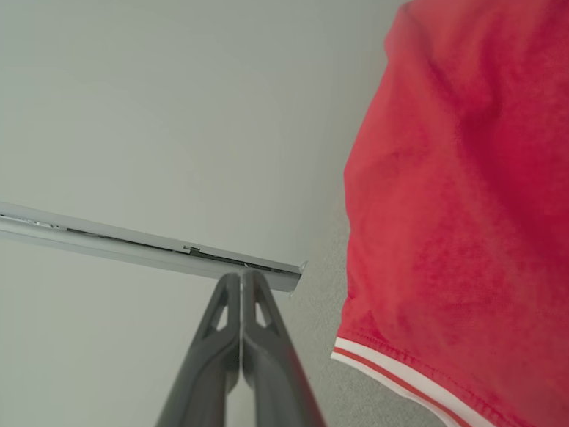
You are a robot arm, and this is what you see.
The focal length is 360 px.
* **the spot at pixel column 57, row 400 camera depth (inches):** 36.1
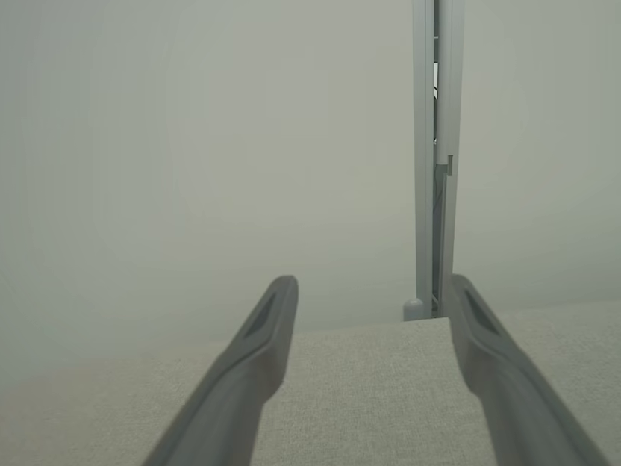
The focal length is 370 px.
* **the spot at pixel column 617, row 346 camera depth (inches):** 11.3
